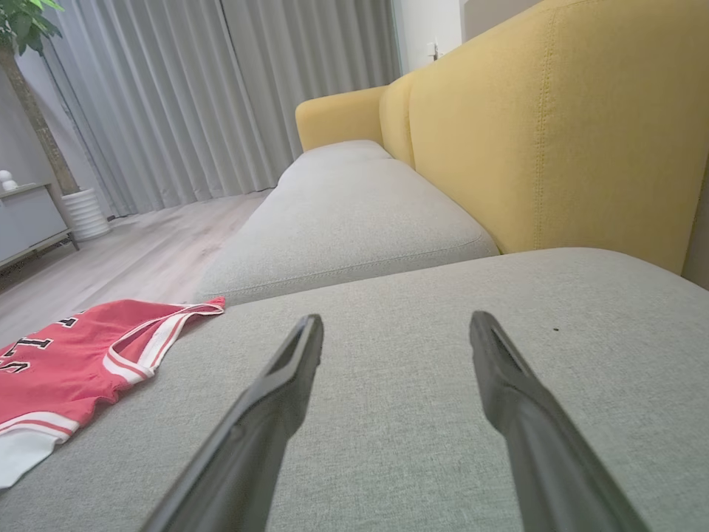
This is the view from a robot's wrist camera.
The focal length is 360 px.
Operator: How far off is the surface at (49, 213) from whoever took this picture?
Robot: 269.5 centimeters
Operator: Tell me how far into the scene the potted plant @ (38, 123) sits, measured from the camera.
Robot: 295.9 centimeters
Operator: Let me check the distance from the yellow backrest @ (560, 125) to the surface at (49, 213).
Robot: 324.9 centimeters
Operator: Is the separation between the yellow backrest @ (560, 125) and the camera under 20 centimeters?
Robot: no
